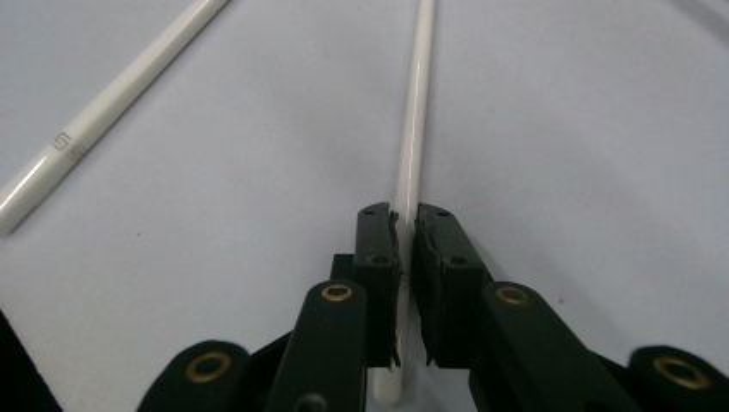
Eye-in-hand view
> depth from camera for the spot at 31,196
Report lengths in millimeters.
114 millimeters.
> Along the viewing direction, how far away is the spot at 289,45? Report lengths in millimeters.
131 millimeters.
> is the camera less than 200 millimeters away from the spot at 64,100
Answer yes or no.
Yes.
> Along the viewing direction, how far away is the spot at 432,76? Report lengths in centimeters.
12.8 centimeters.
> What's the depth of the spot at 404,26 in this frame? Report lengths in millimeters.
134 millimeters.
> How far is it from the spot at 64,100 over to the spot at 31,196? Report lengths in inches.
1.4 inches.
